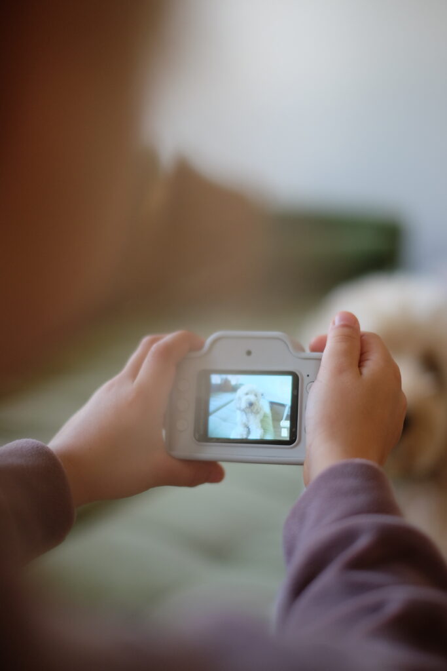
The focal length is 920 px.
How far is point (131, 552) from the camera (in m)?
0.62
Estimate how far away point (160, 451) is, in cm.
47.1
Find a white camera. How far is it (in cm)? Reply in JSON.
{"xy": [241, 399], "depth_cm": 46.8}
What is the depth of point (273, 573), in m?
0.61
